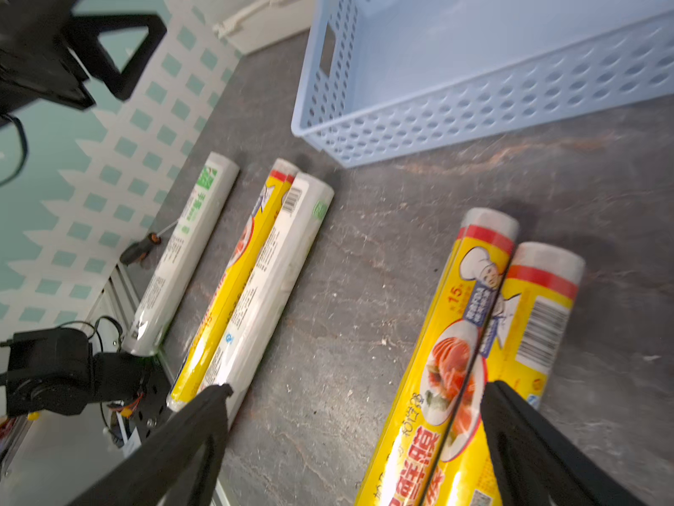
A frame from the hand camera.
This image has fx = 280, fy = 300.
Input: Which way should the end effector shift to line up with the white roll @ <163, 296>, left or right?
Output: My answer: left.
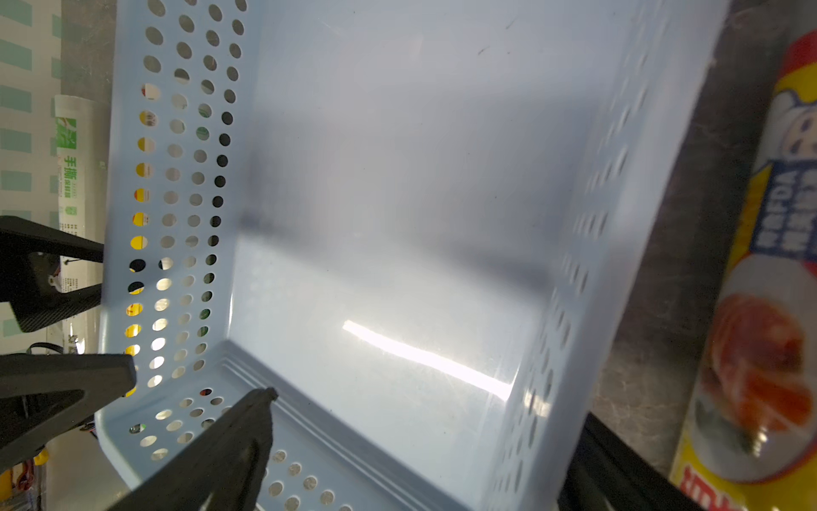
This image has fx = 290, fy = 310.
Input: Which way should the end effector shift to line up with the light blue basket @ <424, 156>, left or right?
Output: My answer: right.
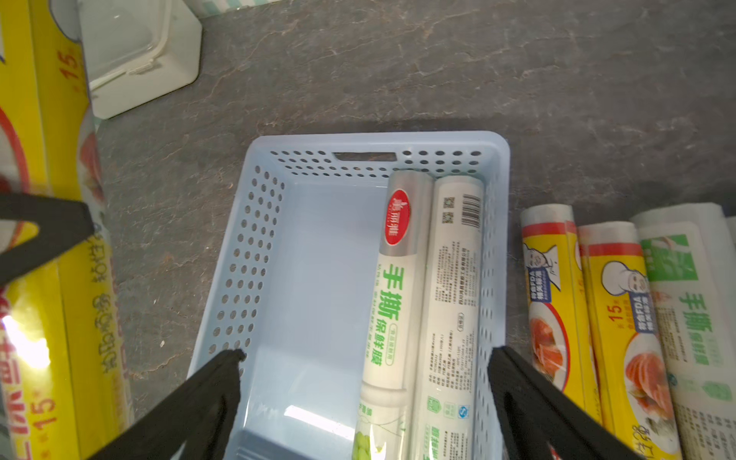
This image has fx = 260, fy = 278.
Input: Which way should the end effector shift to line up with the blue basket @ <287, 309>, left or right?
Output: My answer: left.
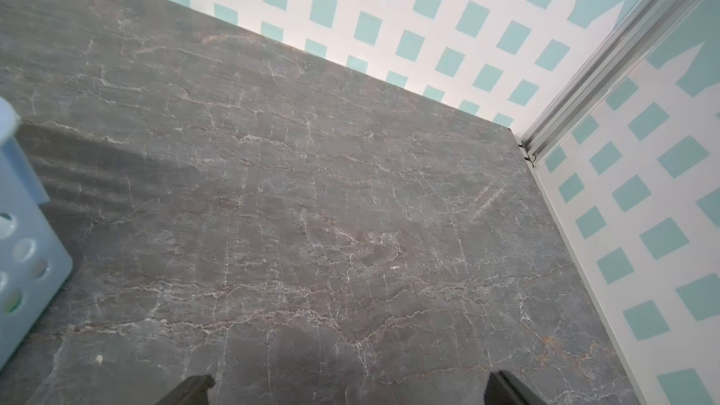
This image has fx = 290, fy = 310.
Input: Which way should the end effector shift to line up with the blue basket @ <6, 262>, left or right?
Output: My answer: left.
